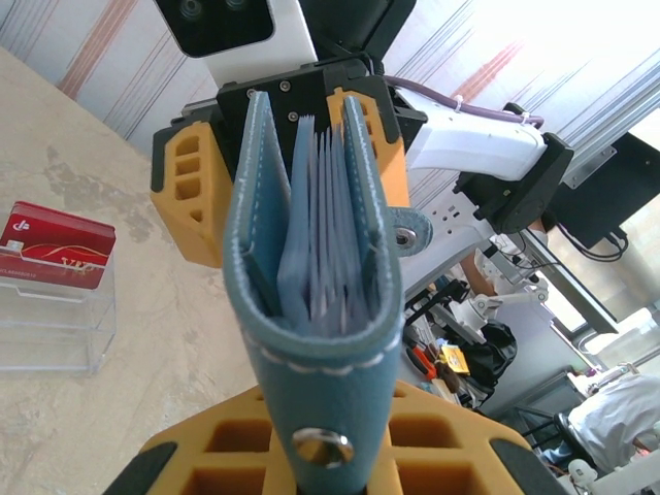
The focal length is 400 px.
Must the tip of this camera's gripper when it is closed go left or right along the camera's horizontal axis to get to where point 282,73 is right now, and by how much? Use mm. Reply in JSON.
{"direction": "left", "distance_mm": 21}

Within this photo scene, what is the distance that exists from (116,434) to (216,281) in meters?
0.28

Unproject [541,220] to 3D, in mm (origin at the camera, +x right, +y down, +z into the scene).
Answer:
(515, -59, 951)

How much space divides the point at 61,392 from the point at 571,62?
0.91m

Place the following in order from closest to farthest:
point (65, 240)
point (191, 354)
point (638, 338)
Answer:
1. point (65, 240)
2. point (191, 354)
3. point (638, 338)

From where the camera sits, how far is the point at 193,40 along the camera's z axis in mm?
170

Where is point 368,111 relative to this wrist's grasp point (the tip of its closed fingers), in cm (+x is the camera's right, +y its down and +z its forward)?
(1.6, -8.8, 6.8)

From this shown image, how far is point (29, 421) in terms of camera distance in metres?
0.31

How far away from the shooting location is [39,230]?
0.34 m

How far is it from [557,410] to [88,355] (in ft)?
10.98

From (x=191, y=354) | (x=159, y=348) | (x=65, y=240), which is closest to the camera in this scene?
(x=65, y=240)

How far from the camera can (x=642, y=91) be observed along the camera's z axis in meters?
0.75

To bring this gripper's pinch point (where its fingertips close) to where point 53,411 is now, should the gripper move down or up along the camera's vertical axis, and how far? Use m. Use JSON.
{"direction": "down", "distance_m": 0.101}

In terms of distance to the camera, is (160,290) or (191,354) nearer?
(191,354)

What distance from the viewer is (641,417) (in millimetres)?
2269

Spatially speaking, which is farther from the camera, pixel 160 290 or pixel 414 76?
pixel 414 76

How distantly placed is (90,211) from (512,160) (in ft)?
1.64

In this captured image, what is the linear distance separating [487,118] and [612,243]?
655 mm

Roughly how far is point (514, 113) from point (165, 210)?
40.9 cm

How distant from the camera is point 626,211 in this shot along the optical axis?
82.3 cm

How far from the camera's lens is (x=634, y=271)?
2.74 metres

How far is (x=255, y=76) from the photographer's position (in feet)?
0.63

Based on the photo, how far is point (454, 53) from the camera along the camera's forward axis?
0.71 metres

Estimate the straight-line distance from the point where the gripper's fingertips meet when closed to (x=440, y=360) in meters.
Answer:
0.97

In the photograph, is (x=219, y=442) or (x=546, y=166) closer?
(x=219, y=442)

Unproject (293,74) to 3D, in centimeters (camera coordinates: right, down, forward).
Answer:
(-1.5, -7.7, 18.1)

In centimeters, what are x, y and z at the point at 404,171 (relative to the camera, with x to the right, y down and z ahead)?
(3.0, -2.8, 15.4)
